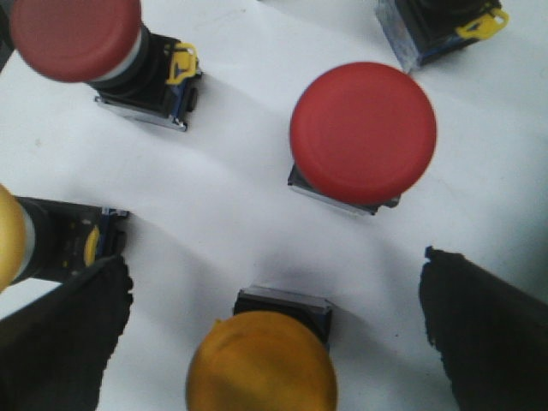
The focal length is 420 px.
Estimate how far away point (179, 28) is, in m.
0.196
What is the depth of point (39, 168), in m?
0.193
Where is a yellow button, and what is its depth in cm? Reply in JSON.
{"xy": [259, 361], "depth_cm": 10.3}
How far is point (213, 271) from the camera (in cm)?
18.2
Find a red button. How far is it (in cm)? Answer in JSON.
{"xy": [362, 130], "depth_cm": 10.9}
